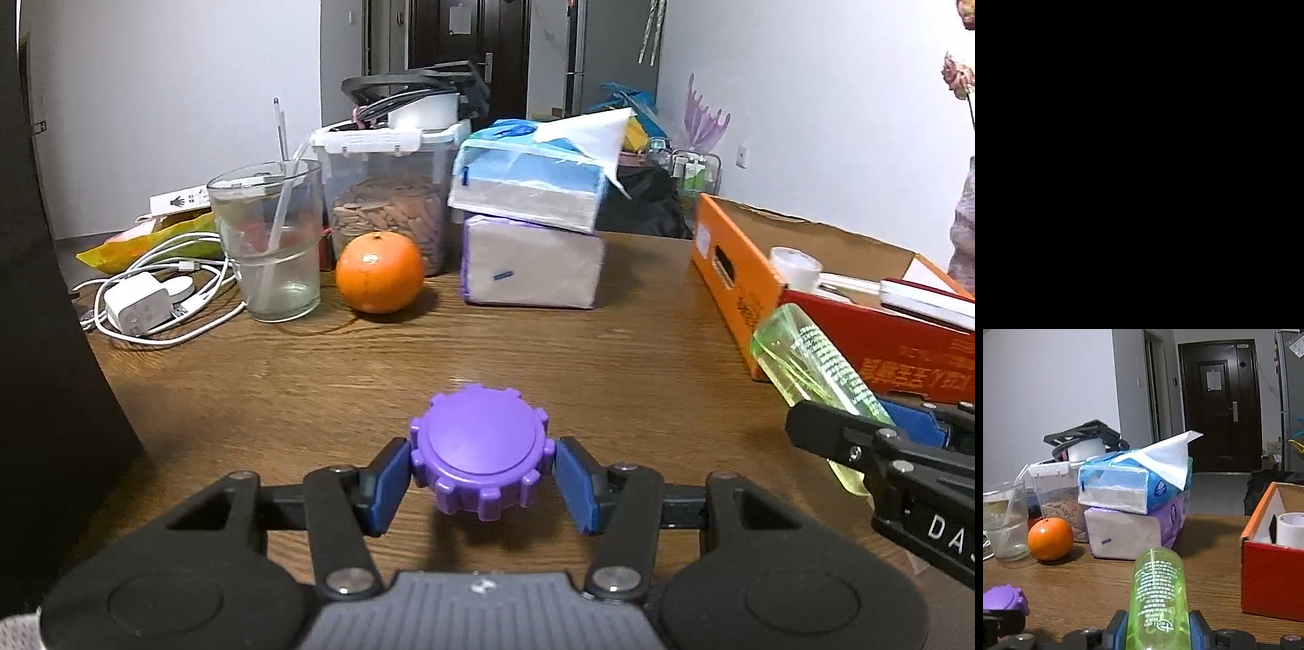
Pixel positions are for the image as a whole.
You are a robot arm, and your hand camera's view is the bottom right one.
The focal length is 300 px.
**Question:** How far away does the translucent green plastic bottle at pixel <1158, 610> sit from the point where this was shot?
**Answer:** It's 12 centimeters away.

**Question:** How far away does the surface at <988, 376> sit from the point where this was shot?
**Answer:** It's 302 centimeters away.

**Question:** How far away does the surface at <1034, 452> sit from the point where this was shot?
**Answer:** It's 302 centimeters away.

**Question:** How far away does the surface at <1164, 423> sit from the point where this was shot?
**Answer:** It's 399 centimeters away.

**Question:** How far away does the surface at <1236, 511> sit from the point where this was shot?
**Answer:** It's 280 centimeters away.

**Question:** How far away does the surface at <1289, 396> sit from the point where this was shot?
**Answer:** It's 253 centimeters away.

